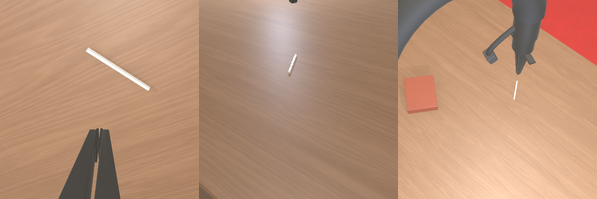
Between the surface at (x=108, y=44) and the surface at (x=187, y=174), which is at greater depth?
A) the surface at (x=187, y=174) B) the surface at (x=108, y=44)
A)
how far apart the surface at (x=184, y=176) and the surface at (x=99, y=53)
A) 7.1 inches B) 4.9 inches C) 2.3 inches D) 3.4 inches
A)
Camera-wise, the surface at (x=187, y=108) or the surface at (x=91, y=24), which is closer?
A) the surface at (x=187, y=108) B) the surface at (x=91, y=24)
B)
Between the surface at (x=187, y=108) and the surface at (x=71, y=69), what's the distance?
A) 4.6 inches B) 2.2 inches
A)
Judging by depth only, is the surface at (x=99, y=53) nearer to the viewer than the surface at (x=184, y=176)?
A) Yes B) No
A)
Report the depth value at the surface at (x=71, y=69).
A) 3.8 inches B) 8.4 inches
B)
